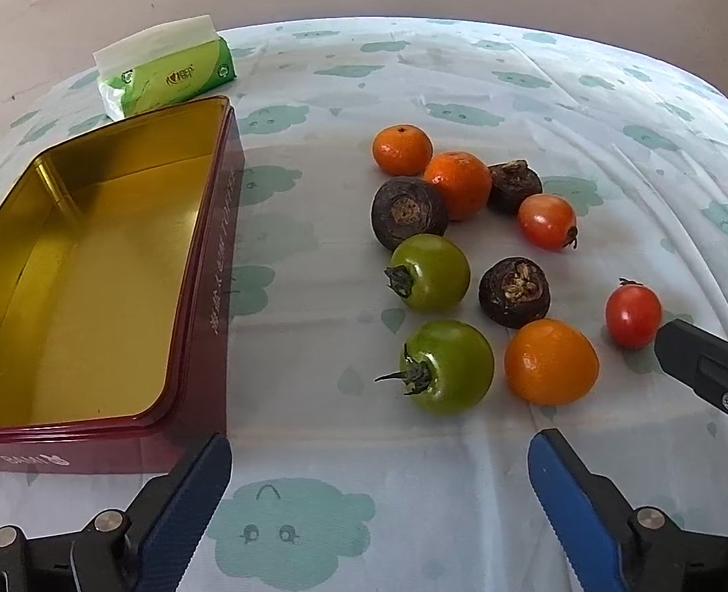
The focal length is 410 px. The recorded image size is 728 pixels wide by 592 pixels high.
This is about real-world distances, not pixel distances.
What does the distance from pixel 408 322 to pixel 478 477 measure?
79 mm

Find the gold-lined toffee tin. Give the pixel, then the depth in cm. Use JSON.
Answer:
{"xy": [68, 281], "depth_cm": 21.9}

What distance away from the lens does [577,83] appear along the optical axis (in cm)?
39.9

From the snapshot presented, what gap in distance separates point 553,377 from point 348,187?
173 millimetres

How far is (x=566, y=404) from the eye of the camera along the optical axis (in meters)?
0.151

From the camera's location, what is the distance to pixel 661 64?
537 mm

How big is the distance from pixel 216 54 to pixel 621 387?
0.450 meters

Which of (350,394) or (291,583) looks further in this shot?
(350,394)

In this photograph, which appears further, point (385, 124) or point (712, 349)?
point (385, 124)

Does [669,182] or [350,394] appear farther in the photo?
[669,182]

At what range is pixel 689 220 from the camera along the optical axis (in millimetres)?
243

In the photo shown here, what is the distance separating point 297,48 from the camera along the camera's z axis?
18.01 inches

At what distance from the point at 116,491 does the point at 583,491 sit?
0.573ft

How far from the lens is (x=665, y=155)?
0.301 metres

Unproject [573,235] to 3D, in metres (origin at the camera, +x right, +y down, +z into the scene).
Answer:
(0.113, -0.034, 0.203)

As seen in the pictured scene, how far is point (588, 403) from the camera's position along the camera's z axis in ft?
0.530

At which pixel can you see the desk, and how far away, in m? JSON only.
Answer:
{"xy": [451, 570], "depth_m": 0.123}

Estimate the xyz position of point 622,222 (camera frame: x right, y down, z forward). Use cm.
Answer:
(17.5, -5.3, 23.9)

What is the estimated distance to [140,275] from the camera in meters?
0.218
